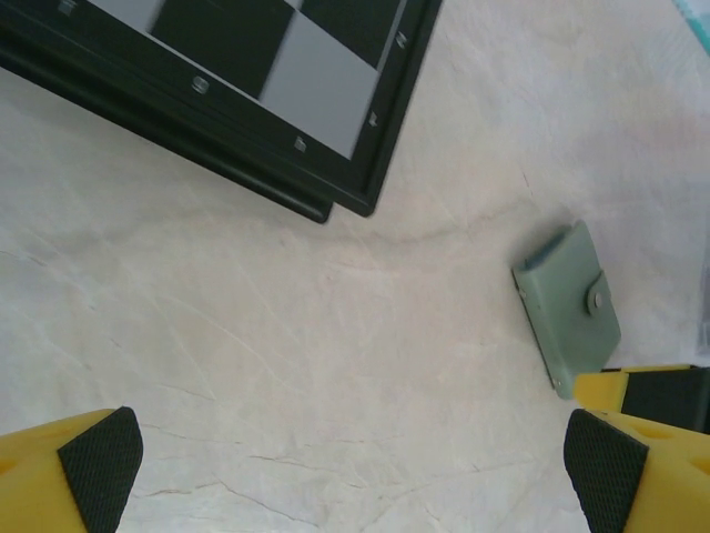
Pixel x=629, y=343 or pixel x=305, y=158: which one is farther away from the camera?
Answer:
Pixel x=629, y=343
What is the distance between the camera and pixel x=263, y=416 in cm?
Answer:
19.9 cm
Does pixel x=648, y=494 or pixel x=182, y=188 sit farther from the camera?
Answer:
Pixel x=182, y=188
